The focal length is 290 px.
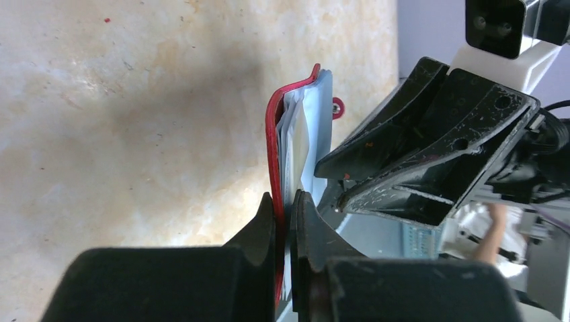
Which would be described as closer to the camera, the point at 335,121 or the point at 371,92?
the point at 335,121

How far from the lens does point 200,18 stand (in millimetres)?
213

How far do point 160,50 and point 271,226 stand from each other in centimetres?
15.3

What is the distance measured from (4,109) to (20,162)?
0.03 meters

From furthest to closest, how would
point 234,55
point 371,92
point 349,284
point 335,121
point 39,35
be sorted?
1. point 371,92
2. point 335,121
3. point 234,55
4. point 39,35
5. point 349,284

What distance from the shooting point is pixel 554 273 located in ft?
2.71

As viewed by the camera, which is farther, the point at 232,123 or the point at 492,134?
the point at 232,123

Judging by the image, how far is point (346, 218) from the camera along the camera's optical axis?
1.548ft

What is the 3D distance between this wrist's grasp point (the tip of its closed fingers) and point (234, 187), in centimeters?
12.4

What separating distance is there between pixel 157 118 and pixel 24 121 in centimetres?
6.9

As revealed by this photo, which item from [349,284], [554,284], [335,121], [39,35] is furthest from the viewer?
[554,284]

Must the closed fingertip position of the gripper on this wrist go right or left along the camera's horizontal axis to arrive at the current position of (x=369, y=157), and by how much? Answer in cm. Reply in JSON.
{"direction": "right", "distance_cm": 5.9}

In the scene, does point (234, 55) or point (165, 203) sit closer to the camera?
point (165, 203)

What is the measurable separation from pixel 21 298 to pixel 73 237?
0.03 meters

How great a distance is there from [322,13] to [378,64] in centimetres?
22.4

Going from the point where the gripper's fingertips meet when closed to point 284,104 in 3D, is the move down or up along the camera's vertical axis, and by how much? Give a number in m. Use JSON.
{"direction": "up", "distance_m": 0.048}

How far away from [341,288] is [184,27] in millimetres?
214

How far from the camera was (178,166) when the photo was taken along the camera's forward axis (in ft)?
0.70

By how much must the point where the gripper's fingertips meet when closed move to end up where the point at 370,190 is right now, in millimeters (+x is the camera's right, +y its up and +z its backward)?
(49, 1, -29)

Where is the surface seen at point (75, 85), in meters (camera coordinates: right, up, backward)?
(-0.115, 0.041, -0.154)

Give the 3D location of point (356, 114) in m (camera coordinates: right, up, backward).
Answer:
(0.109, 0.077, -0.477)

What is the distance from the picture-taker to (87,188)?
164 millimetres

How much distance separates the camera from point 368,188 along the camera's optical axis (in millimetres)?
177

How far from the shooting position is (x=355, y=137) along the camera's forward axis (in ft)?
0.67

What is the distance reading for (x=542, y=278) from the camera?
2.835ft

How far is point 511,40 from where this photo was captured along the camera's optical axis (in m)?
0.18

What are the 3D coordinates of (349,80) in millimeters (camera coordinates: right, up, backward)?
(91, 123, -441)
